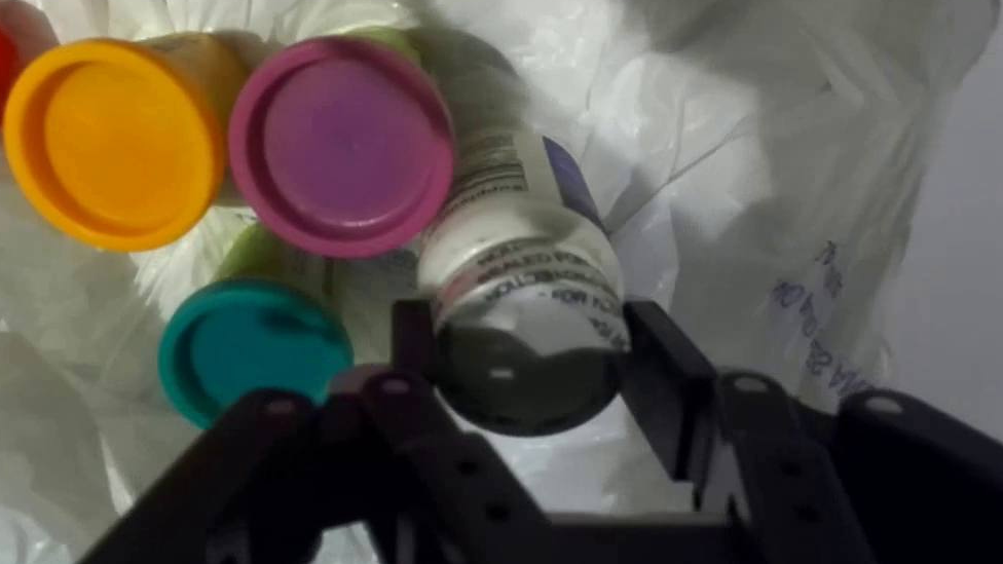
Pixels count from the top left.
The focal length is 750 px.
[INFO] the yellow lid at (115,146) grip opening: 0.050 m.
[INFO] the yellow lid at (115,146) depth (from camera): 0.175 m.
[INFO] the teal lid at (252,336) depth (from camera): 0.191 m.
